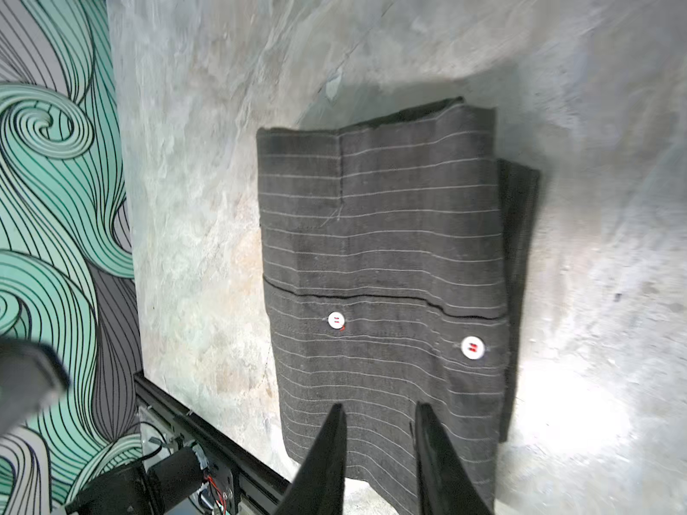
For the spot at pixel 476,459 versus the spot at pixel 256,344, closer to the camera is the spot at pixel 476,459.
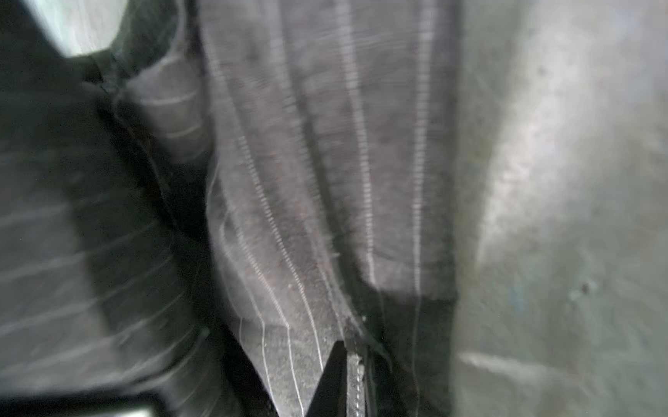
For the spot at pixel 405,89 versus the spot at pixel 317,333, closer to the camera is the spot at pixel 405,89.
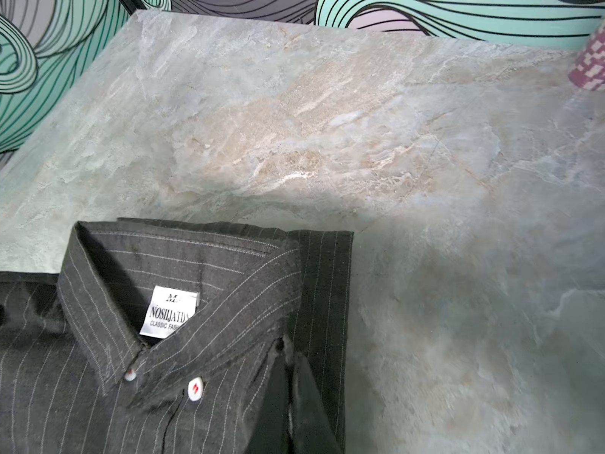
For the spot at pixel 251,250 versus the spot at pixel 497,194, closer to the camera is the spot at pixel 251,250.
